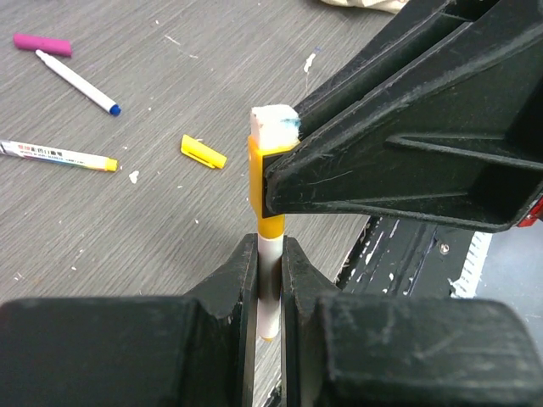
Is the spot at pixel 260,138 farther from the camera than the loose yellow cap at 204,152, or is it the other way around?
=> the loose yellow cap at 204,152
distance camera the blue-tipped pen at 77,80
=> 0.277 m
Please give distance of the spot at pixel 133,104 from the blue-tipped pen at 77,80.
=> 0.047 m
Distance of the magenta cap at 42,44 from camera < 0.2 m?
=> no
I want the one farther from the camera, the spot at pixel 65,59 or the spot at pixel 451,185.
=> the spot at pixel 65,59
